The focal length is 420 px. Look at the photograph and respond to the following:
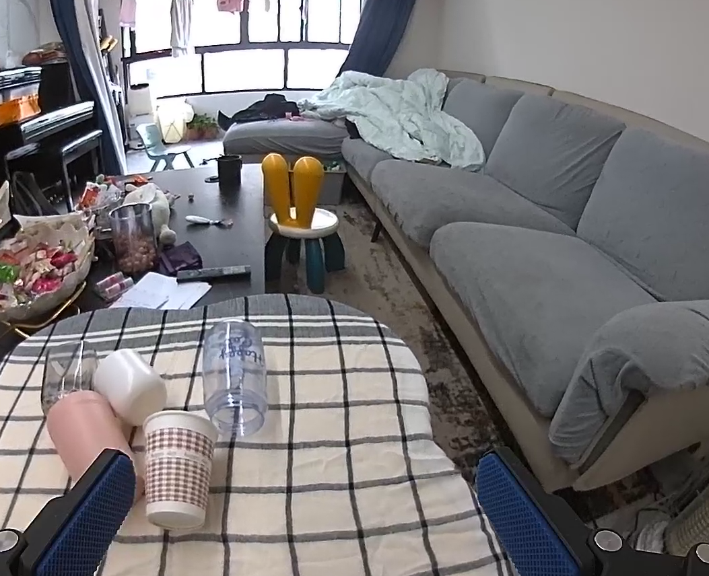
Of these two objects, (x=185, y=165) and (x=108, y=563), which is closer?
(x=108, y=563)

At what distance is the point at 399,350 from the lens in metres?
0.54

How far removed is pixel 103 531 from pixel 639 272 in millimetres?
1335

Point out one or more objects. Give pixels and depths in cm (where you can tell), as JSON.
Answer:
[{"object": "grey sofa", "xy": [569, 208], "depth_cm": 143.7}, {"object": "checked tablecloth", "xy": [299, 545], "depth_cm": 30.1}, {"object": "clear plastic cup", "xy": [233, 377]}, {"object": "houndstooth paper cup", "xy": [178, 468], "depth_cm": 29.4}, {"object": "clear square glass", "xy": [66, 373]}, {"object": "pink cup", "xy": [83, 430], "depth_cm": 29.9}]

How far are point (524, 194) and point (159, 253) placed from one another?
1.42m

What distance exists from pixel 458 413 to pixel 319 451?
0.80m

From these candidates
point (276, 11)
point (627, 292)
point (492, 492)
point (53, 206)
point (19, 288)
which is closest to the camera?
point (492, 492)

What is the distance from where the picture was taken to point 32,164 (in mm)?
1923

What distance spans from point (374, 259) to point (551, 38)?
1.60 metres

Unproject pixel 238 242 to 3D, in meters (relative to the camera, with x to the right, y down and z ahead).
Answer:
(-0.285, -0.117, 1.003)

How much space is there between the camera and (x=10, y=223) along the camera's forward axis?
69.39 inches

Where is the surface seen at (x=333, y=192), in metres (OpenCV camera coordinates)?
(-0.115, -0.564, 2.411)

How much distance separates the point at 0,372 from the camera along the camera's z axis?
413 mm

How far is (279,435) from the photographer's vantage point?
406 mm

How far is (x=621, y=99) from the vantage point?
4.596 feet

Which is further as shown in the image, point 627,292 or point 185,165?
point 185,165

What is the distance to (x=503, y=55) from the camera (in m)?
2.25

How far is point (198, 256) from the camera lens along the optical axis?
2.880 ft
